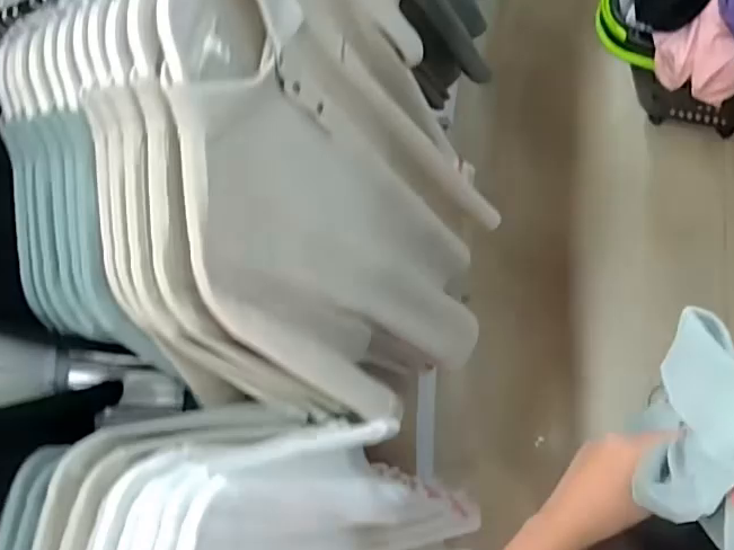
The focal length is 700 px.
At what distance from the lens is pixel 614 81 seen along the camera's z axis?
1.576 metres

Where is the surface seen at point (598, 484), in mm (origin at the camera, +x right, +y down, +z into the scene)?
(155, 144, 444)

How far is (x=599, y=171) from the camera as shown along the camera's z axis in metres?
1.545

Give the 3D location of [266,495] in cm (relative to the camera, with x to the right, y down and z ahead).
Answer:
(-8.8, 17.0, 54.3)

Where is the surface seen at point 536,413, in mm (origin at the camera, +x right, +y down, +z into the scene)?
(371, 306, 1491)

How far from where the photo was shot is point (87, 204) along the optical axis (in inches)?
21.80

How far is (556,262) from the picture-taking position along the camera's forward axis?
1.514 metres

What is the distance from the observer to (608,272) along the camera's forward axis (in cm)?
149.1

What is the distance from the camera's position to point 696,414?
0.284 m

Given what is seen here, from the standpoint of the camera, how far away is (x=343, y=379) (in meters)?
0.647

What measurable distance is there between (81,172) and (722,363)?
1.648 feet

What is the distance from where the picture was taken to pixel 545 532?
44.9cm

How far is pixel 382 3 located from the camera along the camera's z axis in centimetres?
80.1
